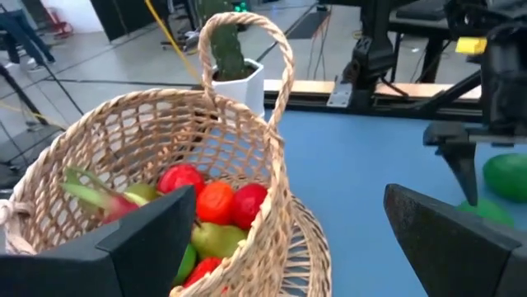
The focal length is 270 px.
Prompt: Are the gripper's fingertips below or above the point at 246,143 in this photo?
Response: below

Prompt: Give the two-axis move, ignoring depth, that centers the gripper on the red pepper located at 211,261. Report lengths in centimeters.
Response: left 7.2 cm, down 16.5 cm

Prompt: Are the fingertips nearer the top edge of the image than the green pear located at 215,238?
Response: yes

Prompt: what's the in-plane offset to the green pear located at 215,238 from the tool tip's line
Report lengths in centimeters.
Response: left 7.2 cm, down 15.5 cm

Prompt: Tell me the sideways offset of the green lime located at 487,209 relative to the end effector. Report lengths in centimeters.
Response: right 26.9 cm

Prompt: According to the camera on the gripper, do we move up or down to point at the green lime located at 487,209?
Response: down

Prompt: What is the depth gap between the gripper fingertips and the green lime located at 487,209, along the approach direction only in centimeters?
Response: approx. 19.1 cm

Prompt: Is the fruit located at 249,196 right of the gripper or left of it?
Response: left

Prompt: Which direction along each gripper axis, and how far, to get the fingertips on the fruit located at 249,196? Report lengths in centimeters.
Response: left 3.2 cm, down 12.6 cm, forward 22.3 cm

